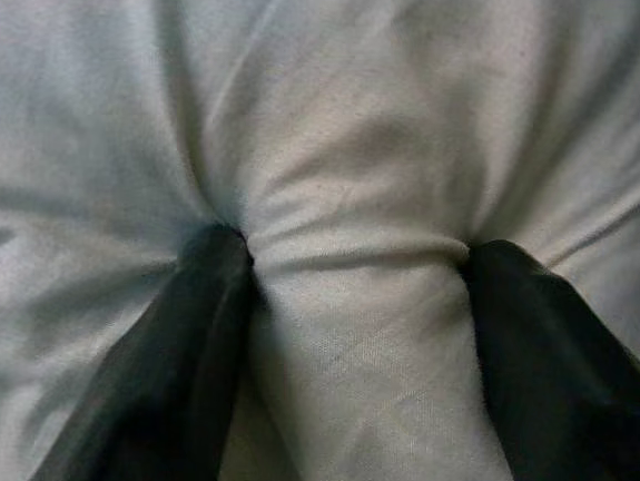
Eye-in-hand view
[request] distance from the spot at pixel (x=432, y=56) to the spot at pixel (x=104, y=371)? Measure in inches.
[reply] about 3 in
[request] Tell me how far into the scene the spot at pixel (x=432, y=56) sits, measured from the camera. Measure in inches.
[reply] about 3 in
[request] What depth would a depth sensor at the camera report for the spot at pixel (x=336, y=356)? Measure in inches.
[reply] about 3 in
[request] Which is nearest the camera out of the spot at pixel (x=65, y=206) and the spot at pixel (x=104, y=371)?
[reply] the spot at pixel (x=104, y=371)
